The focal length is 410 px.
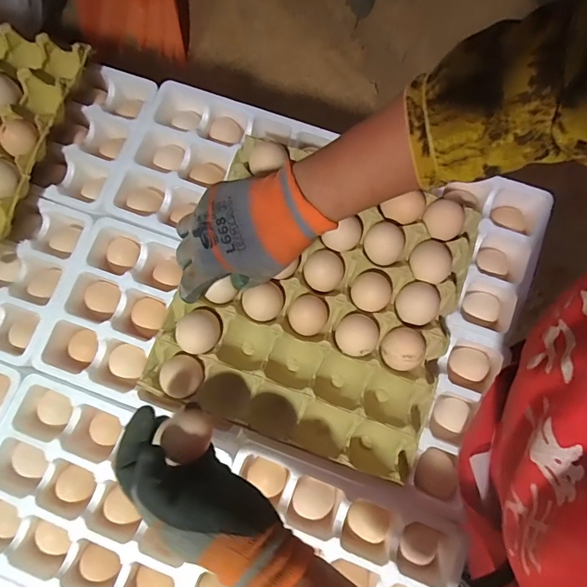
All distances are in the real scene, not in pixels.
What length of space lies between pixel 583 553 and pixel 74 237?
544mm

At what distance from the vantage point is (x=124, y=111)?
1.736 ft

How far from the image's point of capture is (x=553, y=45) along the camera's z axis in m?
0.241

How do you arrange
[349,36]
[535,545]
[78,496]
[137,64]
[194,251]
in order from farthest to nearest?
[137,64] > [349,36] > [78,496] > [194,251] > [535,545]

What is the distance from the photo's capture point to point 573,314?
25.4 centimetres

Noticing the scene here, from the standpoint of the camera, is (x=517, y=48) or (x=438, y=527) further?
(x=438, y=527)

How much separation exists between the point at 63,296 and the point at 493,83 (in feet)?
1.486

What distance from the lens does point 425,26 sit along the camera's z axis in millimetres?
1702

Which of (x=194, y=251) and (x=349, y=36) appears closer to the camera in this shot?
(x=194, y=251)

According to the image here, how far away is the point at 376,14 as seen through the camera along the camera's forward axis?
151.7cm

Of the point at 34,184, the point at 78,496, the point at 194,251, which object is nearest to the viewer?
the point at 194,251

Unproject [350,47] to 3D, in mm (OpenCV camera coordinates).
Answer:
(189, -819, 1369)

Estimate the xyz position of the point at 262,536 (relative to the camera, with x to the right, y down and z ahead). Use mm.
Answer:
(-21, 165, 280)

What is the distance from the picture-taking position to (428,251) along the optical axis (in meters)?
0.423

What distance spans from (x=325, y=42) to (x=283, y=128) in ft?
3.335

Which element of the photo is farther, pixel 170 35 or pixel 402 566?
pixel 170 35

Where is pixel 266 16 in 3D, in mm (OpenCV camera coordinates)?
(-92, -931, 1384)

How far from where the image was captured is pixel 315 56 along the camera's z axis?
50.39 inches

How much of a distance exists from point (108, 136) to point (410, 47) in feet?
5.121

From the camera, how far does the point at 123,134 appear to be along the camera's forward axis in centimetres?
53.5

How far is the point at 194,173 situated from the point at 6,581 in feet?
1.542

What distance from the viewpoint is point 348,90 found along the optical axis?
129.1 cm

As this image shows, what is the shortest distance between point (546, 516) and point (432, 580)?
0.230 m
